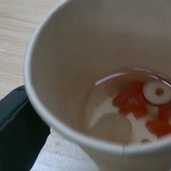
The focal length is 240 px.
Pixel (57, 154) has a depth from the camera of 14.8 centimetres.
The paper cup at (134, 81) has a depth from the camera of 15.1 centimetres.
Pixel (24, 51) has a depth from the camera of 20.7 centimetres.
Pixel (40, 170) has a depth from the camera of 14.4 centimetres.
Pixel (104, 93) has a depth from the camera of 15.0 centimetres.
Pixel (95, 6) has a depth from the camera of 10.0 centimetres.
